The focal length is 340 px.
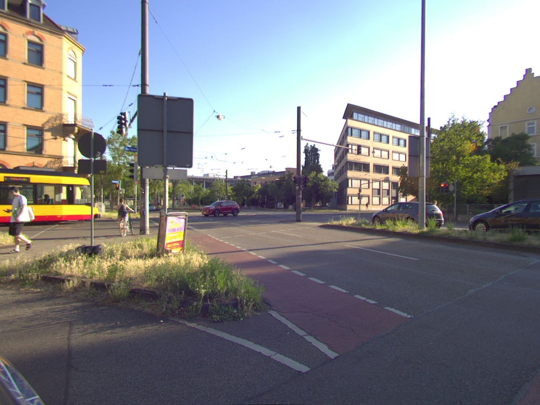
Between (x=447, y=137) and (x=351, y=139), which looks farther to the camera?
(x=351, y=139)

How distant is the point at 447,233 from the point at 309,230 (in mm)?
5997

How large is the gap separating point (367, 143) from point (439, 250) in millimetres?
68208

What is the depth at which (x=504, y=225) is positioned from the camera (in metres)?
12.4

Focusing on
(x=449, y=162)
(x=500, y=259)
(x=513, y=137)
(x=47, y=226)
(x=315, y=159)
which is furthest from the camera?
(x=315, y=159)

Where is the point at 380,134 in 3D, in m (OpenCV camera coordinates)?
(25.47, -15.06, 76.99)

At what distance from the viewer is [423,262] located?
7.60 metres

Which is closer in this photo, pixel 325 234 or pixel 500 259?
pixel 500 259

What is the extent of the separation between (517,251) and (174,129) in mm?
9148

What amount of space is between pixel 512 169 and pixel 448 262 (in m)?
33.2

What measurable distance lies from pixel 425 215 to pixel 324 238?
14.2 feet

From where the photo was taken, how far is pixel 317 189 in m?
67.2

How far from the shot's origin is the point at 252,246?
1089 cm

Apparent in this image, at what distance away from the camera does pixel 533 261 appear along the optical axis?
741 cm

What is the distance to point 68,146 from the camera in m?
29.5

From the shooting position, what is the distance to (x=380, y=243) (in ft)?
35.7

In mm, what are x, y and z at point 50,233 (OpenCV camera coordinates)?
(-10248, 1388, 15787)

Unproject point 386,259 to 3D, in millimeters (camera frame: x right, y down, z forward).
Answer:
(2818, 1333, 8108)

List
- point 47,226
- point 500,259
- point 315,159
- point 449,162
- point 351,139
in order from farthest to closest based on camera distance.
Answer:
point 315,159, point 351,139, point 449,162, point 47,226, point 500,259

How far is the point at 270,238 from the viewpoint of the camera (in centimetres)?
1317

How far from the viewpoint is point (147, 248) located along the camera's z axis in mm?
8435

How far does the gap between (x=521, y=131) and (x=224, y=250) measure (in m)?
64.0

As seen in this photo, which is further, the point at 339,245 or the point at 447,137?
the point at 447,137
